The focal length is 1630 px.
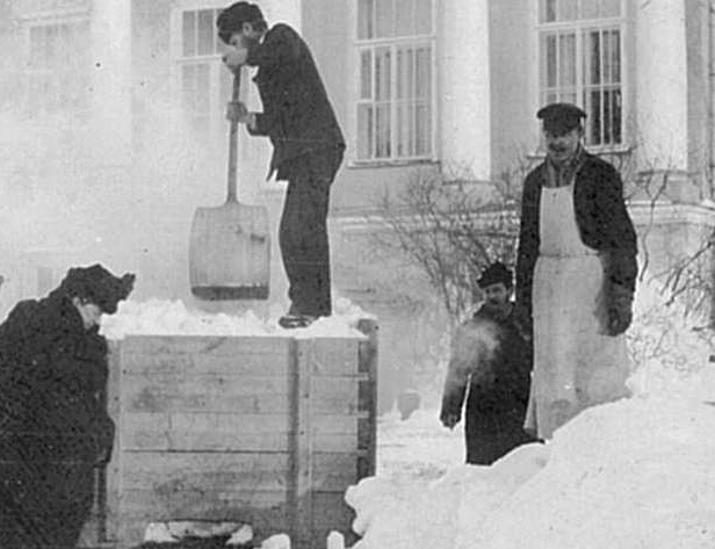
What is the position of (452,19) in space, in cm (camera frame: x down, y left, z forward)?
(-282, -104, 1789)

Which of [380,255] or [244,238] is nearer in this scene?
[244,238]

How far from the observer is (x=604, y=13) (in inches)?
709

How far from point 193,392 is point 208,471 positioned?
37cm

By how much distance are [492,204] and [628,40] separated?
164 inches

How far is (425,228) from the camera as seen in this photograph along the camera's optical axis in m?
15.5

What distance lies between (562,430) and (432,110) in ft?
40.7

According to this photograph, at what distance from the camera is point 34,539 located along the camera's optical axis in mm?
7080

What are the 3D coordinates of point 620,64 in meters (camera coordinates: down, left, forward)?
(-2.32, -2.90, 17.87)

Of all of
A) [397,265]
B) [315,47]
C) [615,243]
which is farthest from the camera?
[315,47]

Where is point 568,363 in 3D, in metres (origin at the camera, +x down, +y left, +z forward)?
(0.40, -0.95, 7.34)

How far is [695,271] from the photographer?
14523 mm

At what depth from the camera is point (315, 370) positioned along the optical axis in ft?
24.8

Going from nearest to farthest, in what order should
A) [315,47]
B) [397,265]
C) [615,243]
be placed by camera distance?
[615,243]
[397,265]
[315,47]

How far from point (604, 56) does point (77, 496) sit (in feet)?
39.2

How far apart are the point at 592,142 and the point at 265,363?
35.6ft

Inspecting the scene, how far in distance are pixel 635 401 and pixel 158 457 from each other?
7.30ft

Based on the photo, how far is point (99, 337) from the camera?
7.43 meters

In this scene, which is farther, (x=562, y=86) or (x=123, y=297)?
(x=562, y=86)

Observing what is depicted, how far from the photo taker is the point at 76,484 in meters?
7.27

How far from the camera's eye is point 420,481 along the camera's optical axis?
7.67 m

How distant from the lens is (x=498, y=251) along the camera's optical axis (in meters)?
13.7

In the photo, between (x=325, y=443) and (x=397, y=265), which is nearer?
(x=325, y=443)
